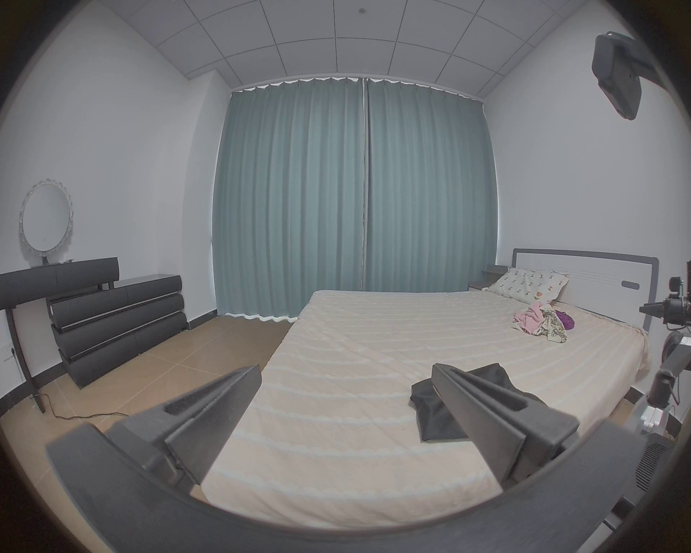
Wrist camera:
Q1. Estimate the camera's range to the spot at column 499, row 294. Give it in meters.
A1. The camera is separated from the spot at column 499, row 294 by 1.405 m.

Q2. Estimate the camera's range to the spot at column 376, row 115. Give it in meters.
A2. The camera is separated from the spot at column 376, row 115 by 1.666 m.

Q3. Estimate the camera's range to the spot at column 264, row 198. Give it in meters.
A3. The camera is separated from the spot at column 264, row 198 by 1.789 m.

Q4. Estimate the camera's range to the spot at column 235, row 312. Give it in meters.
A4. The camera is separated from the spot at column 235, row 312 by 1.957 m.

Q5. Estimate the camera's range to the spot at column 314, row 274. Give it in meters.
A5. The camera is separated from the spot at column 314, row 274 by 1.915 m.

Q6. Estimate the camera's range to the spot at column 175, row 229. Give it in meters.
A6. The camera is separated from the spot at column 175, row 229 by 1.330 m.

